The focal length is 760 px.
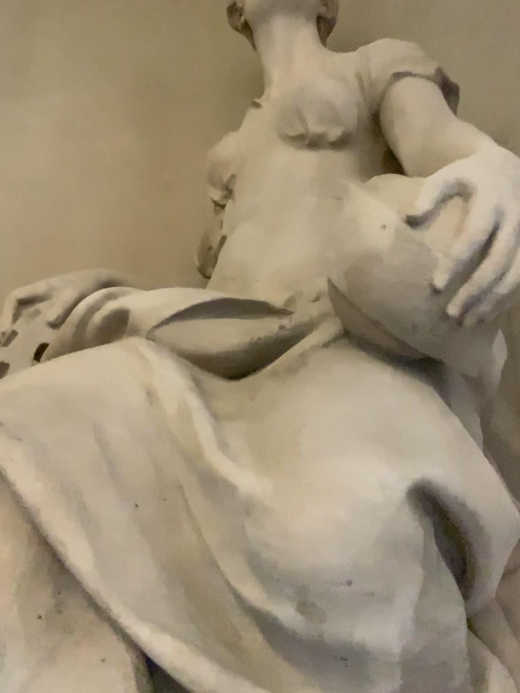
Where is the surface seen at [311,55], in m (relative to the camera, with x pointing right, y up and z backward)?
(0.16, 0.92, -2.38)

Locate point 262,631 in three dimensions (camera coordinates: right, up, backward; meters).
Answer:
(0.00, -0.43, -1.15)

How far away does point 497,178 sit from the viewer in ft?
4.16

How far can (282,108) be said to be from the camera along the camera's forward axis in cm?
216

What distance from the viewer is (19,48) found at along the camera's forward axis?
320cm

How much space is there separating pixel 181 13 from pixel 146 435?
8.85ft

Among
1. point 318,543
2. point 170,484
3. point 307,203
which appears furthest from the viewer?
point 307,203

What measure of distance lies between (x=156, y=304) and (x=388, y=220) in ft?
1.85

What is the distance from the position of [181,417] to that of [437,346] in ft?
1.51

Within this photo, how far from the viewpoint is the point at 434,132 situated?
5.84 ft

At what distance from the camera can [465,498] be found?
120 cm

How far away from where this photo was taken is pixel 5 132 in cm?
302

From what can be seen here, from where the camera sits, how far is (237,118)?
3.17 m

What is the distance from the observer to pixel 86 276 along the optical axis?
229cm

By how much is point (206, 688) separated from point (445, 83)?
178cm

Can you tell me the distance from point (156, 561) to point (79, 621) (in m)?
0.14

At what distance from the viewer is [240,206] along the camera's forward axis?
208cm

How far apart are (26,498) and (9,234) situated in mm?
1968

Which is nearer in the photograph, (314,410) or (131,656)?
(131,656)

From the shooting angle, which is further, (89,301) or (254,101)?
(254,101)

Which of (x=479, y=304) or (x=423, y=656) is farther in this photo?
(x=479, y=304)

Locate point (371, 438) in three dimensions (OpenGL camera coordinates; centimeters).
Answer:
(17, -14, -114)

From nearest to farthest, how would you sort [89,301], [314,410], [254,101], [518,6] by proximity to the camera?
[314,410] < [89,301] < [518,6] < [254,101]
